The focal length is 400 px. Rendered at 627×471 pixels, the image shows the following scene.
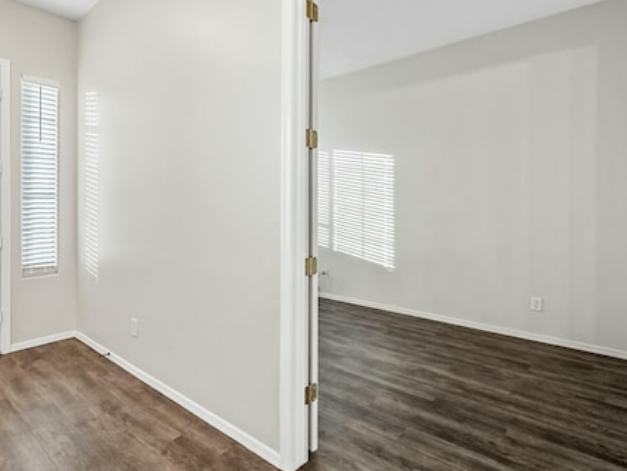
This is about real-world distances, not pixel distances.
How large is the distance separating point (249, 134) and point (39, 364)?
263 centimetres

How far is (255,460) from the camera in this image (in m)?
2.04

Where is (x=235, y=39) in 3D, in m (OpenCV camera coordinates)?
(-0.43, -1.08, 2.10)

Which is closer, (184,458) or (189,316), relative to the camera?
(184,458)

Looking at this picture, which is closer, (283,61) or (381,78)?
(283,61)

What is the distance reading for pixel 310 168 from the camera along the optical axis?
6.45 feet

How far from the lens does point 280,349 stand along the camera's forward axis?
6.44 ft

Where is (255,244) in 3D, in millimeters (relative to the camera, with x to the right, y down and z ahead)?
(-311, 41, 2072)

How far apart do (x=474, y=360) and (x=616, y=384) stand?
0.92 meters

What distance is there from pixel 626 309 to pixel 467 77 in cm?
256

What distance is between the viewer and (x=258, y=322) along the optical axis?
209 cm

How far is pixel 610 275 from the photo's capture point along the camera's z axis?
3.52 m

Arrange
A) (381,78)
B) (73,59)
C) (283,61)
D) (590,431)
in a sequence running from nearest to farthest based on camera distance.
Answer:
(283,61) → (590,431) → (73,59) → (381,78)

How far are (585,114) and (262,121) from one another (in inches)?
120

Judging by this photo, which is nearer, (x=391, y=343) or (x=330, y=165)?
(x=391, y=343)

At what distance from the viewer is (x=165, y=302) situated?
2.69 m

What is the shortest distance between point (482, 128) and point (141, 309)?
362 cm

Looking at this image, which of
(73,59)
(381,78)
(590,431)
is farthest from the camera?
(381,78)

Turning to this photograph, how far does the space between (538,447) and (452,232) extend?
8.11ft

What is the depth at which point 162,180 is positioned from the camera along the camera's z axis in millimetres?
2651

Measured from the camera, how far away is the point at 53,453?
203 cm

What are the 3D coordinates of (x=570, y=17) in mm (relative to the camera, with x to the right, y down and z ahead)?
(2263, -1930, 3533)

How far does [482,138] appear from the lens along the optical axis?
4.11 m
